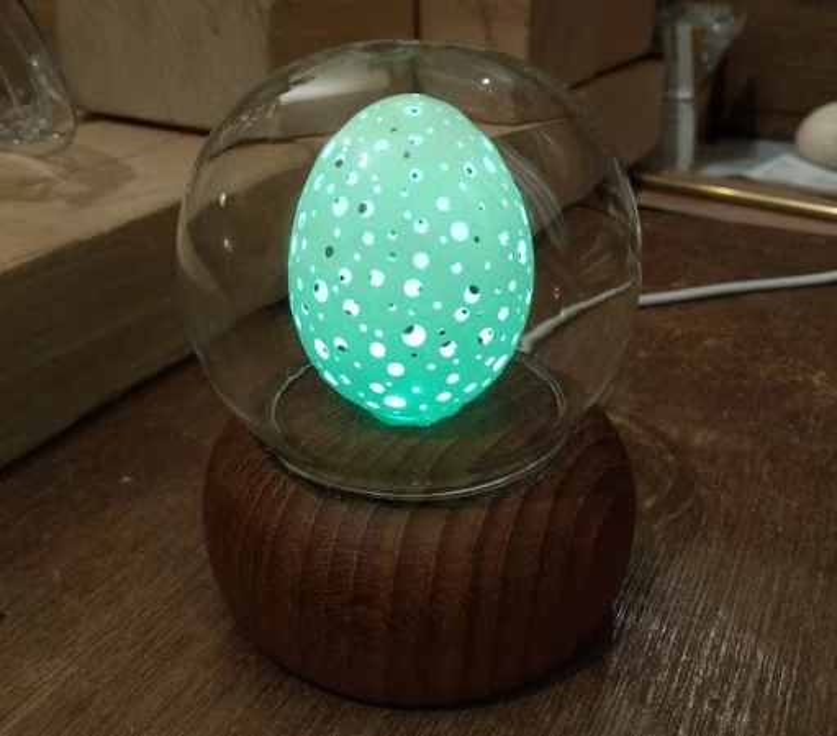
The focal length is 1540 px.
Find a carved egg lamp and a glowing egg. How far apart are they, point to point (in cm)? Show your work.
Carved egg lamp: at (415, 366), depth ~ 38.0 cm
Glowing egg: at (410, 261), depth ~ 36.9 cm
Offset in the image plane ~ 2.5 cm
Depth offset = 38.0 - 36.9 = 1.1 cm
Total distance = sqrt(offset in the image plane**2 + depth offset**2) = sqrt(2.5**2 + 1.1**2) = 2.7 cm
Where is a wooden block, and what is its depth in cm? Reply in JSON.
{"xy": [628, 105], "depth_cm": 76.4}
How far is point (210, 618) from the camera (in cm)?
42.1
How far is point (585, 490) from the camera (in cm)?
39.1
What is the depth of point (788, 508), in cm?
46.7
